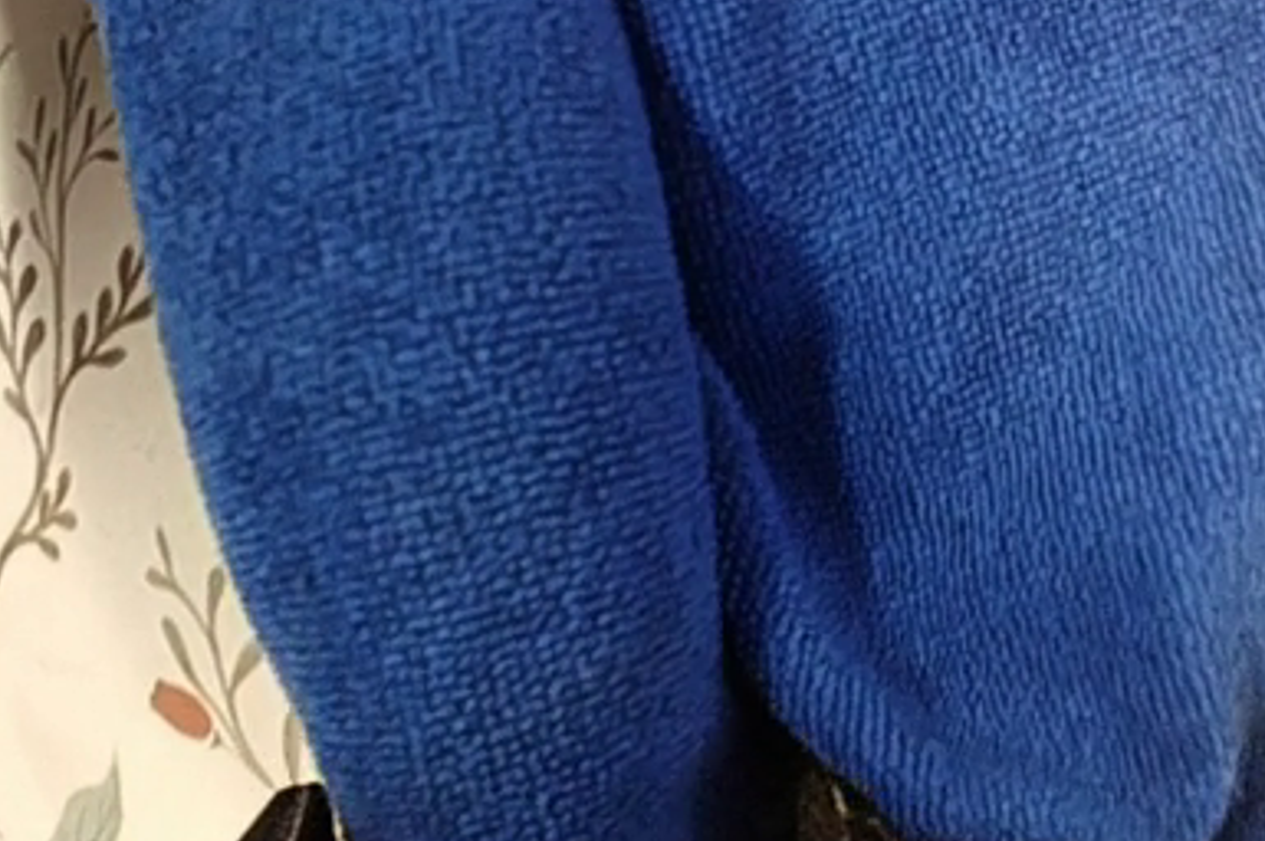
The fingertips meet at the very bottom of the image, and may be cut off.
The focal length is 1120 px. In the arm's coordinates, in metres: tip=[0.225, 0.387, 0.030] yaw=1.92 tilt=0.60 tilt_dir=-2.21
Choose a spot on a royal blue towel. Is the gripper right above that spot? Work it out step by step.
Royal blue towel: pixel (885, 218)
Where the gripper would land: (558, 830)
Offset right in the picture ~ 0.028 m
Offset up in the picture ~ 0.055 m
Picture right, in the arm's axes = (cos(yaw), sin(yaw)) = (cos(1.92), sin(1.92)) = (-0.342, 0.940)
Picture up, in the arm's axes = (-sin(yaw), cos(yaw)) = (-0.940, -0.342)
Move = offset right * picture right + offset up * picture up = 0.028 * (-0.342, 0.940) + 0.055 * (-0.940, -0.342) = (-0.061, 0.008) m
Target = tip + move = (0.225, 0.387) + (-0.061, 0.008) = (0.164, 0.395) m
Length of the move = sqrt((-0.061)**2 + 0.008**2) = 0.062 m
Lined up (within 0.02 m)? 0.062 >= 0.02, so no
